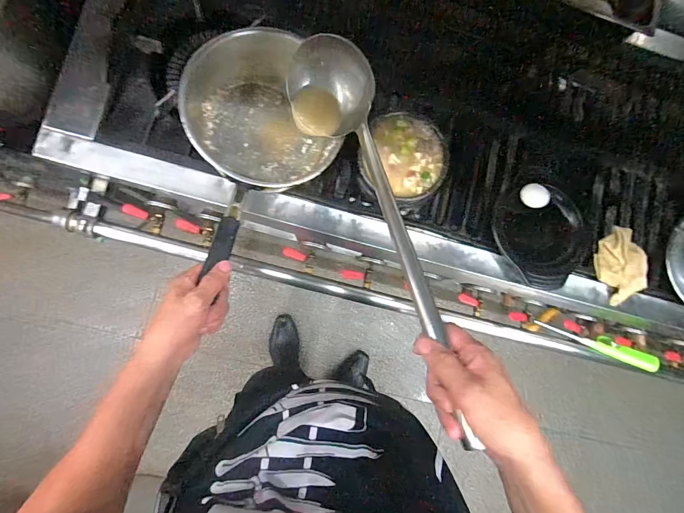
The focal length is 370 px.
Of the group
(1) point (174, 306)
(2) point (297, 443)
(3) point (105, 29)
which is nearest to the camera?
(2) point (297, 443)

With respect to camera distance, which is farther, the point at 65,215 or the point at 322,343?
the point at 322,343

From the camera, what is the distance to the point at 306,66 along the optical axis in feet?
1.646

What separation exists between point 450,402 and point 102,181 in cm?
68.5

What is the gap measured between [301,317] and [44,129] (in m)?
0.964

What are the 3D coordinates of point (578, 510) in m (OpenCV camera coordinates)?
(0.204, 0.220, 0.316)

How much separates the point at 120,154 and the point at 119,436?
0.465 metres

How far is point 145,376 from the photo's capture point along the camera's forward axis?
0.401 meters

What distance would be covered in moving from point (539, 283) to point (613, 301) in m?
0.170

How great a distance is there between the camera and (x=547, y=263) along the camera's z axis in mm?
670

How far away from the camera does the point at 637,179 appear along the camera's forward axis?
725mm

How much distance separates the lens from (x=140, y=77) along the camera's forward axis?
0.632 meters

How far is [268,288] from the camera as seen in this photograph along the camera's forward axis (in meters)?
1.362

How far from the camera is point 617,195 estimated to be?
0.733 metres

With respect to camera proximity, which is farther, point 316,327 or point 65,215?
point 316,327

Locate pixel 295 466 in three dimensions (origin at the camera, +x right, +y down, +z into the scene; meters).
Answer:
(-0.041, 0.186, 0.324)

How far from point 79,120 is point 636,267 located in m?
1.020

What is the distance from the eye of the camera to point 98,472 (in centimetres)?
36.5

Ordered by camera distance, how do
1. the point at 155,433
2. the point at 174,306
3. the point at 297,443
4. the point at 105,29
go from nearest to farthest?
the point at 297,443 → the point at 174,306 → the point at 105,29 → the point at 155,433

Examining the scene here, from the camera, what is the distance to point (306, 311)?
1.382 meters

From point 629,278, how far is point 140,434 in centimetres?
81.8

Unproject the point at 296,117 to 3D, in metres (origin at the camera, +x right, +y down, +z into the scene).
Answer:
(-0.065, -0.202, 0.531)
